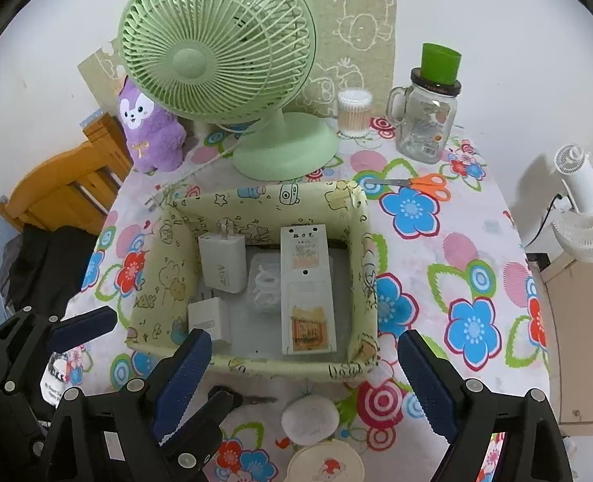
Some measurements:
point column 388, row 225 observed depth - 0.303 meters
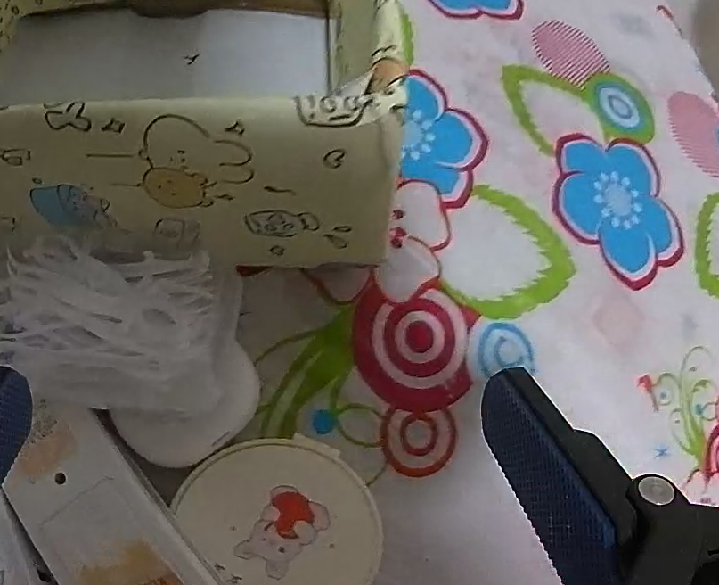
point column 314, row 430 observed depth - 0.199 meters
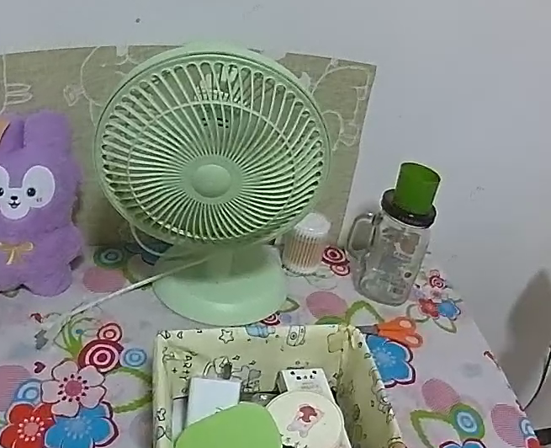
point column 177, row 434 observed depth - 0.450 meters
